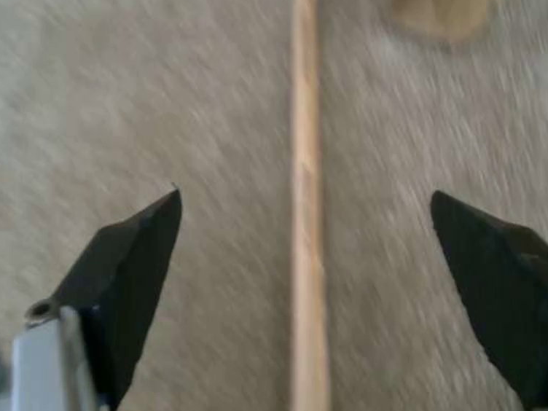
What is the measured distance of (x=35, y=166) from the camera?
24.7cm

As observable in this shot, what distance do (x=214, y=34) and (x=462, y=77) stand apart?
0.566 ft

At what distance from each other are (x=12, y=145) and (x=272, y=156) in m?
0.194

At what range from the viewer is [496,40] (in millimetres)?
224

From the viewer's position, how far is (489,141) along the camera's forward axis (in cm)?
20.1

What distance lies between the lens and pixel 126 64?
0.268 m

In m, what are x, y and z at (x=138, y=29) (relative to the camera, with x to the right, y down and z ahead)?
(-0.108, -0.105, 0.280)

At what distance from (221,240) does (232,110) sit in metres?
0.070

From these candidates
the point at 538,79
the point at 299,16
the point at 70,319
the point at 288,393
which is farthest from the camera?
the point at 299,16

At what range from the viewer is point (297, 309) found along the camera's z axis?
0.184 metres

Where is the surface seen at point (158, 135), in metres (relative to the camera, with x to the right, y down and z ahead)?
(-0.078, -0.035, 0.239)

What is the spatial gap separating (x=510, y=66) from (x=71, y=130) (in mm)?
295

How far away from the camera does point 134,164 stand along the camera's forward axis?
0.234m

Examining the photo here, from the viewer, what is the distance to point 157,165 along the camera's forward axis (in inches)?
9.10

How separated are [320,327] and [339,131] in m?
0.092

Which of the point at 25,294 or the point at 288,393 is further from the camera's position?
the point at 25,294

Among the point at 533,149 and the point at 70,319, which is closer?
the point at 70,319

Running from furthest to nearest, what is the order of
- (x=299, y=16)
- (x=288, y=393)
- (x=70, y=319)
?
1. (x=299, y=16)
2. (x=288, y=393)
3. (x=70, y=319)

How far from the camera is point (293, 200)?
0.207 meters

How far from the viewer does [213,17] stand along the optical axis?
271mm

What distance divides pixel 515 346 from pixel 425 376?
83 mm

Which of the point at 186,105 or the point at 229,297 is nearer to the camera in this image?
the point at 229,297

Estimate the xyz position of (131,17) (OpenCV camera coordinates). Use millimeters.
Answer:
(-115, -114, 286)
